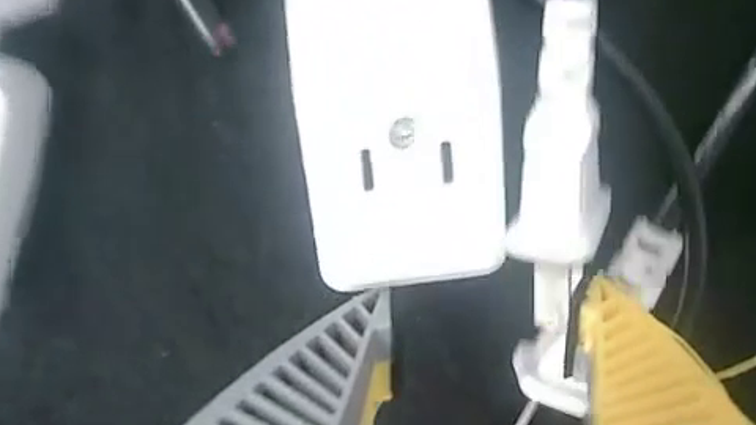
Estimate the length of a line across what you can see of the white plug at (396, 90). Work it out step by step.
Physical span ~ 2.9 cm
Opposite edges: (295, 101), (498, 80)
Span in pixels = sqrt((498 - 295)**2 + (101 - 80)**2) = 204 px
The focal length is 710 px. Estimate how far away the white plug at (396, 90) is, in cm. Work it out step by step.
Depth = focal length * physical span / span in pixels = 710 * 2.9 / 204 = 10.1 cm
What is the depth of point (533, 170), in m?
0.111
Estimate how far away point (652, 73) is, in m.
0.122
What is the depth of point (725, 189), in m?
0.131
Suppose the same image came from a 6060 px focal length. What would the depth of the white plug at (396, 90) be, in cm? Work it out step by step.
Depth = focal length * physical span / span in pixels = 6060 * 2.9 / 204 = 86.1 cm
